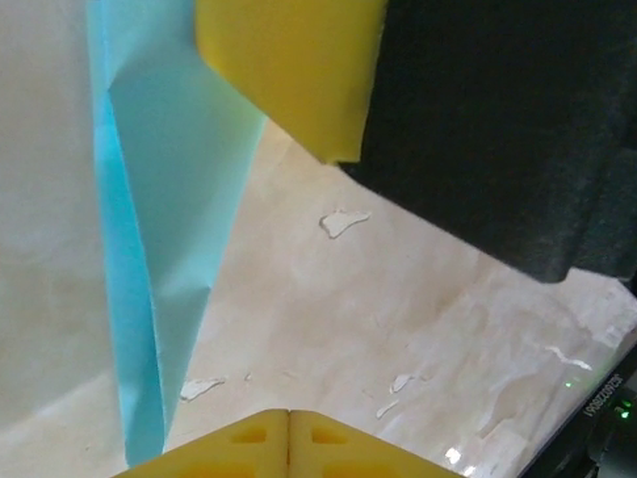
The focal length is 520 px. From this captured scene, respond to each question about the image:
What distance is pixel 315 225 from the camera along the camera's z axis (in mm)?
125

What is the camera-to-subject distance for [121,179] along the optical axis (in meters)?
0.089

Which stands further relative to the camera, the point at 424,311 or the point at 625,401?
the point at 625,401

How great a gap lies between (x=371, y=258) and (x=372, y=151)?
0.076 metres

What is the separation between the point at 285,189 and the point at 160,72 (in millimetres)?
38

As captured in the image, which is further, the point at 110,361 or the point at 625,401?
the point at 625,401

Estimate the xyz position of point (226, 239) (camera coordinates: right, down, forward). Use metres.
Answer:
(-0.019, 0.000, 0.108)

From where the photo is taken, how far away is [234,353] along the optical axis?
4.73 inches

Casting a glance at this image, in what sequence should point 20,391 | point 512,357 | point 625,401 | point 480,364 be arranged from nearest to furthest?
point 20,391 → point 480,364 → point 512,357 → point 625,401

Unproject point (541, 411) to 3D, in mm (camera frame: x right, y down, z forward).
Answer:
(120, 93, 284)

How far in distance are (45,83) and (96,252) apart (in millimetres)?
30

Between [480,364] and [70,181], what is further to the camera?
[480,364]

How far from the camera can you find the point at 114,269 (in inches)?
3.67

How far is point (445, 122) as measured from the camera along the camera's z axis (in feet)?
0.212

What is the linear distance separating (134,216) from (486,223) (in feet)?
0.198

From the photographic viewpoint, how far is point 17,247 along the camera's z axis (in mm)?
81

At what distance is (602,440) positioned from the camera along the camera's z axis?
1.084 feet

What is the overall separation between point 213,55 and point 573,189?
57mm

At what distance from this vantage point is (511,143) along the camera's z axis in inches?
2.52

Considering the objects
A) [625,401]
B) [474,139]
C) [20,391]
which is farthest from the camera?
[625,401]

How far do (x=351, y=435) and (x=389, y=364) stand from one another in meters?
0.088

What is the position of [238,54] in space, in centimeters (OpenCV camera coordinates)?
(-1.2, -2.8, 7.8)

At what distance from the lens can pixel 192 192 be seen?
0.325ft
